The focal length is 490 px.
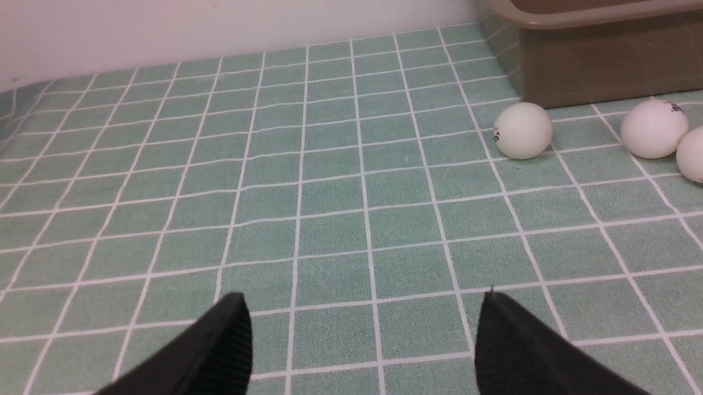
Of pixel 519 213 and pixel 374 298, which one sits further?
pixel 519 213

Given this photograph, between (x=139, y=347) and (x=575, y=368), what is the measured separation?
0.849 feet

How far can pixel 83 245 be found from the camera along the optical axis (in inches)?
13.71

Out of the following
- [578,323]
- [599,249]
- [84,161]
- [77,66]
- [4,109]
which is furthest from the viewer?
[77,66]

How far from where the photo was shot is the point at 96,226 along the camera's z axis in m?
0.361

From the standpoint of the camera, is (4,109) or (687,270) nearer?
(687,270)

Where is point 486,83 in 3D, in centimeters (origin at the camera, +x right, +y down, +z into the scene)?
(11.9, -10.9, 44.9)

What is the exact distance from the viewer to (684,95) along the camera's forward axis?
1.302 feet

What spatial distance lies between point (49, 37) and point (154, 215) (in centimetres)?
33.0

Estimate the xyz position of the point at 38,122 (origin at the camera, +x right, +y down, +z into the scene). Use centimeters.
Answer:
(-30.6, -7.9, 48.3)

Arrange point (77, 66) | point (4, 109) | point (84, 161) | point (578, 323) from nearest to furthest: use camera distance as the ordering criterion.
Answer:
point (578, 323) < point (84, 161) < point (4, 109) < point (77, 66)

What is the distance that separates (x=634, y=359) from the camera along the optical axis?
243 millimetres

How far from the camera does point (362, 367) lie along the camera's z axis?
255 mm

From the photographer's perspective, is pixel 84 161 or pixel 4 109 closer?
pixel 84 161

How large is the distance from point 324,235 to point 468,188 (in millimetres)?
106

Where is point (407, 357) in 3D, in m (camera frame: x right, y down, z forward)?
(0.028, 0.079, 0.257)

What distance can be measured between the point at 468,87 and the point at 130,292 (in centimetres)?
32.0

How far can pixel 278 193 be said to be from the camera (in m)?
0.365

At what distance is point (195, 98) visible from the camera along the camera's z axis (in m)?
0.484

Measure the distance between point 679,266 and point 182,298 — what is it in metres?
0.289

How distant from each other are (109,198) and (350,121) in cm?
20.2

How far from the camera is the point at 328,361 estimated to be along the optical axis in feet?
0.853

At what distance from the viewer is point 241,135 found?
1.403 feet
